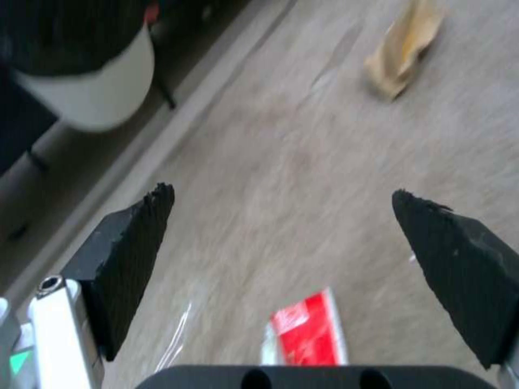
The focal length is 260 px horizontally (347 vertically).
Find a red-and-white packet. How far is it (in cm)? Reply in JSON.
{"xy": [303, 335], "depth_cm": 31.0}
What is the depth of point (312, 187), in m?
0.449
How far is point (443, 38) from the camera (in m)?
0.499
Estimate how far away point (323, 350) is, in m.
0.291
